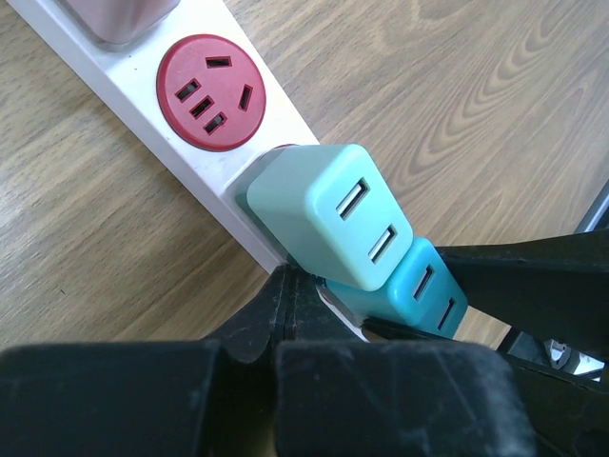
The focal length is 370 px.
Tell me how wide the teal plug @ (324, 200) is.
Best guess: 2.0 inches.
Give your best guess for how wide the bare red outlet is.
Just about 1.3 inches.
Depth reading at the bare red outlet?
Around 4.4 inches.
